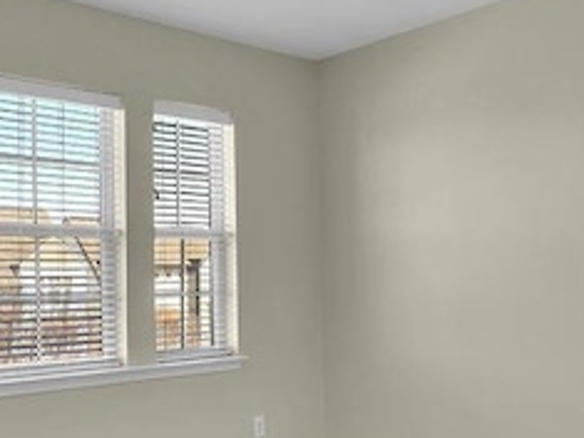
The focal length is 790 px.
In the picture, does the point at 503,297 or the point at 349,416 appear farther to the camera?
the point at 349,416

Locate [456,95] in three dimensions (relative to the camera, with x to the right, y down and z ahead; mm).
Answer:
(884, -668, 4395)

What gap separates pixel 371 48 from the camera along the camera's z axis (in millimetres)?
4848

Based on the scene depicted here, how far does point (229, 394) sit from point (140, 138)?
61.0 inches

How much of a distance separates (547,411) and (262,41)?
2591 millimetres

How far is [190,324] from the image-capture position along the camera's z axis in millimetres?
4497

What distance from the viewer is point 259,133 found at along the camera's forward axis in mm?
4819

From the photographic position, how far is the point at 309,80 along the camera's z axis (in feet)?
16.9

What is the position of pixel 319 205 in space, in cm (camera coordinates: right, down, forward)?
(16, -8, 514)

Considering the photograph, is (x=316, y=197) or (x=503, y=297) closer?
(x=503, y=297)

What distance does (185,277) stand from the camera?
14.7ft

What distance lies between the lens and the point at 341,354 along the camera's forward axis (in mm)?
4962

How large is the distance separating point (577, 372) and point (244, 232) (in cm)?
197

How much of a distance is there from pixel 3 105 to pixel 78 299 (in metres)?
1.03

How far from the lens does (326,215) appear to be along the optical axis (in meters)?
5.11

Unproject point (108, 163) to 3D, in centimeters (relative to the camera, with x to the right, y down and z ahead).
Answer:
(-98, -29, 412)

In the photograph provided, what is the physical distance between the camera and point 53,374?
3.76m

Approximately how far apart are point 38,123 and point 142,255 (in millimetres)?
870

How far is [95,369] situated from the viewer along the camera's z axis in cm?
394

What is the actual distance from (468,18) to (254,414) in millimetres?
2535
